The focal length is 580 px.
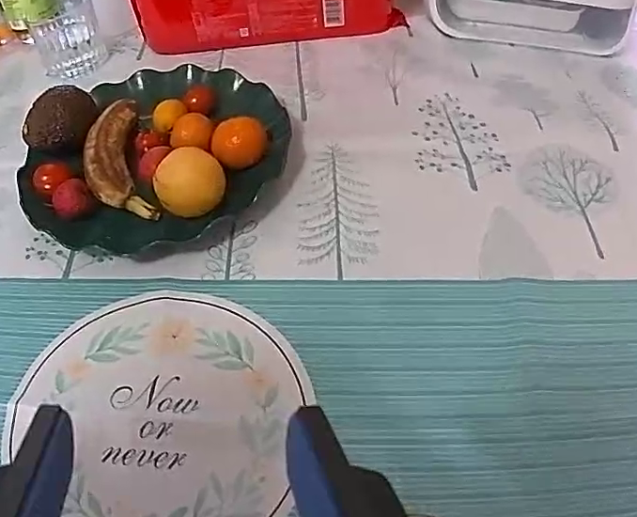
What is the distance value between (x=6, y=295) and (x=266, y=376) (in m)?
0.220

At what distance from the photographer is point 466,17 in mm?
595

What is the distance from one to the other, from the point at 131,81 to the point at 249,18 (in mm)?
148

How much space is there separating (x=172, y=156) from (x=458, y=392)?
263 mm

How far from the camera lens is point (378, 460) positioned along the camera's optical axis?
0.321 meters

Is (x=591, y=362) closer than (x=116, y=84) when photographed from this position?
Yes

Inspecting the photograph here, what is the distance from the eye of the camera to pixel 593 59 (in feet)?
1.924

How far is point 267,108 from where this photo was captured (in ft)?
1.639

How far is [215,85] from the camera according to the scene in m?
0.533

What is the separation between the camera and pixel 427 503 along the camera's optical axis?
303mm

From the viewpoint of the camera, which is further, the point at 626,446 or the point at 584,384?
the point at 584,384

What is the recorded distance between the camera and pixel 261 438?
33.0cm

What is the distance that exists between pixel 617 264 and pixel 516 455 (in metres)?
0.179

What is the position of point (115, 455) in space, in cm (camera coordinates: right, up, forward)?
(-12.1, -12.2, 32.1)

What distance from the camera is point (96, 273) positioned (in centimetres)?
41.2

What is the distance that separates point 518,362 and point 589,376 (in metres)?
0.053

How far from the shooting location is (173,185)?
1.342 ft

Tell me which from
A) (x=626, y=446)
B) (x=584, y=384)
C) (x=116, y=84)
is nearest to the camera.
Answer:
(x=626, y=446)

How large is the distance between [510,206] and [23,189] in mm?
405

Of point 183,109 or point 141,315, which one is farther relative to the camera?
point 183,109

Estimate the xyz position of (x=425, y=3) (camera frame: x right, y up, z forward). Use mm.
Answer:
(135, 288, 609)

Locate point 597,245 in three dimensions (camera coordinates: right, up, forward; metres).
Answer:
(0.223, 0.011, 0.418)

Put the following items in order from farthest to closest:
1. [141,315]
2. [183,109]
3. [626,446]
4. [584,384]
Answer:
1. [183,109]
2. [141,315]
3. [584,384]
4. [626,446]
